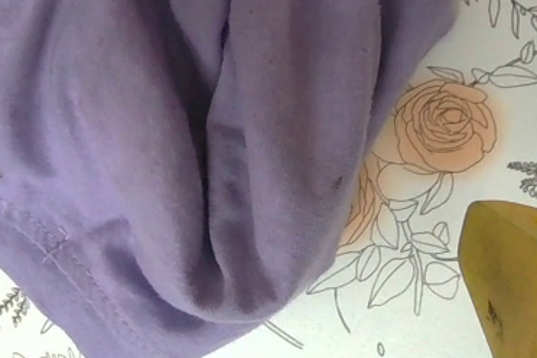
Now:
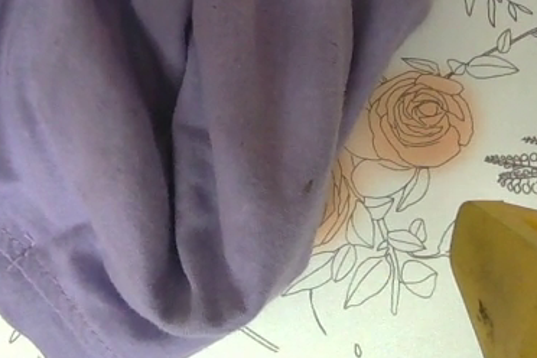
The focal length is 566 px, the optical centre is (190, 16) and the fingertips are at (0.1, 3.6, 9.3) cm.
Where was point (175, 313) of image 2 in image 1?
[208, 300]
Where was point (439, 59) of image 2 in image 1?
[464, 69]
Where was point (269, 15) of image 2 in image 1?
[302, 21]
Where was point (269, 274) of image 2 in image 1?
[299, 265]
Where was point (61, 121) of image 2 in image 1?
[101, 118]
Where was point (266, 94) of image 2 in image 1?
[298, 95]
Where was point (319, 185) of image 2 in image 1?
[348, 183]
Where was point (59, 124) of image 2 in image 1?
[99, 120]
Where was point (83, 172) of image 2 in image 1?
[121, 165]
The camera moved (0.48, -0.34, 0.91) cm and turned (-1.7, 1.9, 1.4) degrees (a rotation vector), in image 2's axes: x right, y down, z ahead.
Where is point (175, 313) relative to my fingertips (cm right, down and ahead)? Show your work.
Same point in image 1: (208, 300)
Lens distortion: small
Corrected for the turn = (208, 300) rotated by (1.7, -1.9, -1.4) degrees = (196, 279)
Disparity in y = 279 - 313 = -34 px
Pixels from centre = 279 - 16 = 263 px
Depth = (focal length * move down - pixels from centre * move ahead) / disparity = (566 * (-0.34) - 263 * 0.91) / (-34) = (-192.44 - 239.33) / (-34) = -431.77 / (-34) = 12.7 cm
Right of the camera = (x - centre x) * depth / focal length = (175 - 190) * 12.7 / 566 = -0.3 cm
Down from the camera = (y - centre y) * depth / focal length = (313 - 16) * 12.7 / 566 = 6.7 cm
Offset = (right, down, depth) - fingertips = (-0.3, 6.7, 12.7) - (0.1, 3.6, 9.3) = (-0.4, 3.1, 3.4) cm
Between the fingers? no
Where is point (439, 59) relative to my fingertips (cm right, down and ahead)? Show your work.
Same point in image 1: (464, 69)
Lens distortion: small
Corrected for the turn = (464, 69) rotated by (1.7, -1.9, -1.4) degrees = (442, 45)
Disparity in y = 45 - 59 = -14 px
Pixels from centre = 45 - 16 = 29 px
Depth = (focal length * move down - pixels from centre * move ahead) / disparity = (566 * (-0.34) - 29 * 0.91) / (-14) = (-192.44 - 26.39) / (-14) = -218.83 / (-14) = 15.6 cm
Right of the camera = (x - centre x) * depth / focal length = (439 - 190) * 15.6 / 566 = 6.9 cm
Down from the camera = (y - centre y) * depth / focal length = (59 - 16) * 15.6 / 566 = 1.2 cm
Offset = (right, down, depth) - fingertips = (6.9, 1.2, 15.6) - (0.1, 3.6, 9.3) = (6.8, -2.4, 6.3) cm
Between the fingers? no
